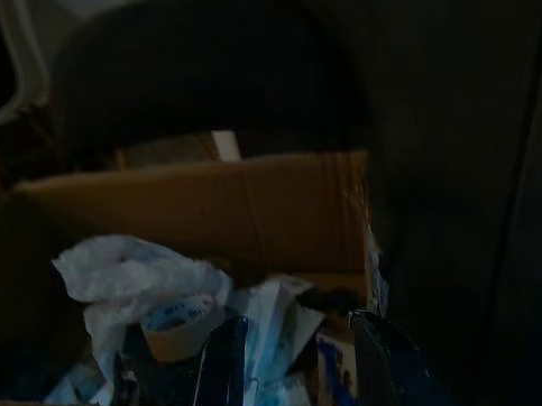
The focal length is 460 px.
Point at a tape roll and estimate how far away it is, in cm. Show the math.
Pixel: (176, 328)
Edges: (149, 344), (220, 308)
Size in the image = √((220 - 149)² + (344 - 308)²) = 80 px
Actual size ≈ 7.3 cm
Distance = focal length · actual size / size in the image = 460 · 7.3 / 80 = 42.0 cm
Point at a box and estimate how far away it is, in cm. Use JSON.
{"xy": [276, 213], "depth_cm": 52.7}
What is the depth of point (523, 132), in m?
0.403
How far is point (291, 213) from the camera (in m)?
0.524
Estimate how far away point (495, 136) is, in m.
0.433
